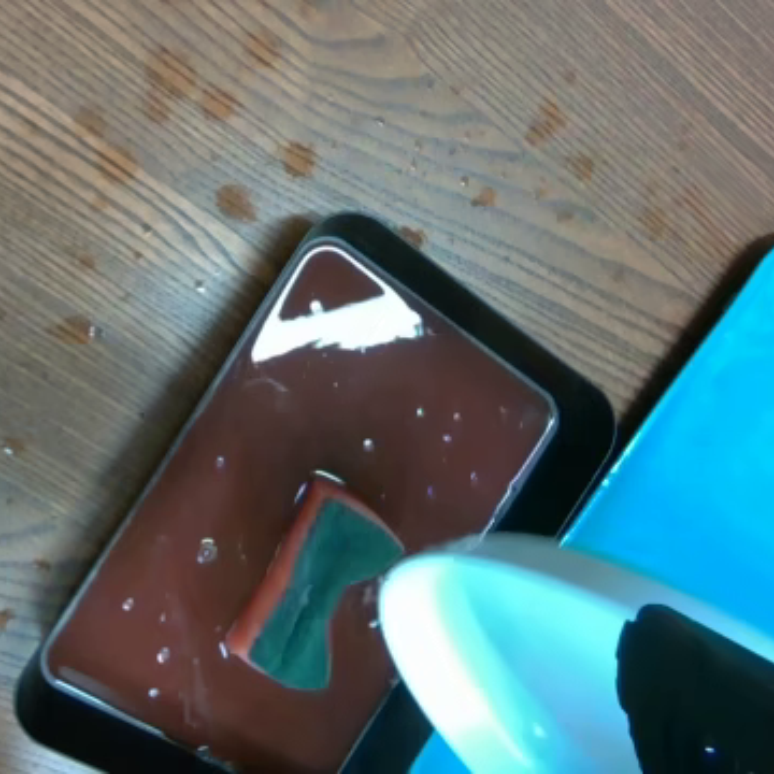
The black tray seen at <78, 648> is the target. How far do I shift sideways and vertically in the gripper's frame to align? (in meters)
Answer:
Shift 0.098 meters to the left and 0.184 meters down.
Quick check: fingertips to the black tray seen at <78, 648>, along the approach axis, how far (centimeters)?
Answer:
17.2 centimeters ahead.
